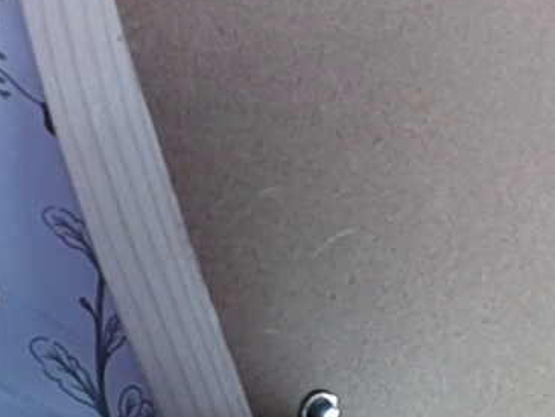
1. Could you estimate how far the surface at [520, 285] is from the camera? No need to be exact.
Its depth is about 12 centimetres.
2. Out of the surface at [488, 326] and the surface at [99, 192], which is closer in?
That's the surface at [99, 192].
3. Depth of the surface at [196, 334] from the viewer? No need to be exact.
Close to 9 centimetres.
4. Tell me if the surface at [298, 41] is nearer to the camera than 20 centimetres. Return a boolean.
True
5. Can you tell how far the surface at [285, 22] is from the camera? No need to be exact.
I'd say 10 centimetres.
